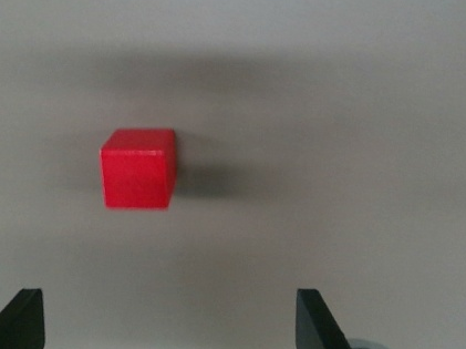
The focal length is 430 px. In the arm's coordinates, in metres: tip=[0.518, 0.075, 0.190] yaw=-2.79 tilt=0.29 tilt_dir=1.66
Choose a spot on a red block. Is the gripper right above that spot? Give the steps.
Red block: pixel (140, 170)
Where the gripper would land: (202, 128)
Gap right in the image ≈ -0.040 m
Gap up in the image ≈ -0.011 m
Image right, in the arm's axes = (cos(yaw), sin(yaw)) = (cos(-2.79), sin(-2.79)) = (-0.939, -0.344)
Image up, in the arm's axes = (-sin(yaw), cos(yaw)) = (0.344, -0.939)
Move = gap right × image right + gap up × image up = -0.040 × (-0.939, -0.344) + (-0.011) × (0.344, -0.939) = (0.034, 0.024) m
Target = tip + move = (0.518, 0.075) + (0.034, 0.024) = (0.552, 0.099) m
Length of the move = √(0.034² + 0.024²) = 0.042 m
Lined up (within 0.02 m)? 0.042 ≥ 0.02, so no
